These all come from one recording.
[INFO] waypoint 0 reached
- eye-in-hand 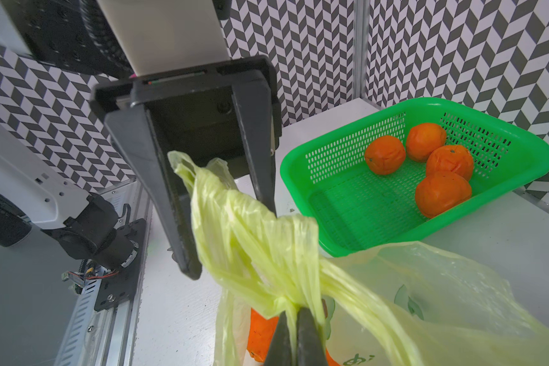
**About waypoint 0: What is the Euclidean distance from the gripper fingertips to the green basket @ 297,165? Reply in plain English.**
The gap between the jaw tips and the green basket @ 297,165 is about 37.3 cm.

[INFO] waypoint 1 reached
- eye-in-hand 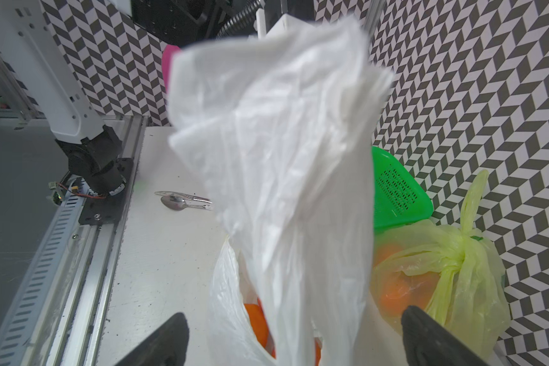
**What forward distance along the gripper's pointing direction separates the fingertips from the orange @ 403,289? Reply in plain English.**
Depth-wise, along the approach, the orange @ 403,289 lies in front of the fingers by 21.6 cm.

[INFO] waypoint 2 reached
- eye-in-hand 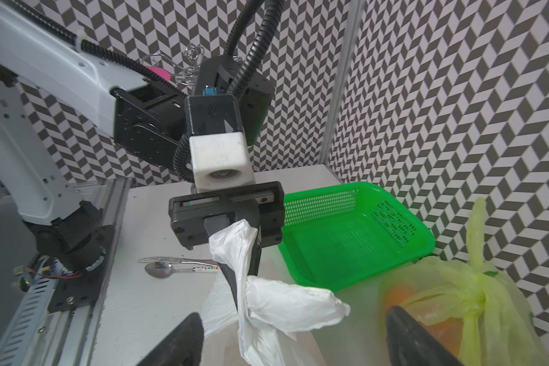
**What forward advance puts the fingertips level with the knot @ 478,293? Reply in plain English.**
Measured along the approach axis, the fingertips are short of the knot @ 478,293 by 15.6 cm.

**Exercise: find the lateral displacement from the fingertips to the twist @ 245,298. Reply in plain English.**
Centering the tool tip on the twist @ 245,298 calls for a sideways translation of 2.4 cm to the left.

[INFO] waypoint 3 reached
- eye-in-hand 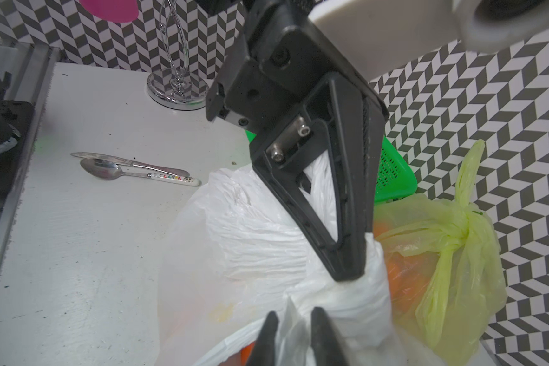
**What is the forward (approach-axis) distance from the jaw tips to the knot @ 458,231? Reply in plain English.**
The forward distance from the fingertips along the gripper's pointing direction to the knot @ 458,231 is 18.9 cm.

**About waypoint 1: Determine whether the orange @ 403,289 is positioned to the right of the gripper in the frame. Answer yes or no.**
Yes.

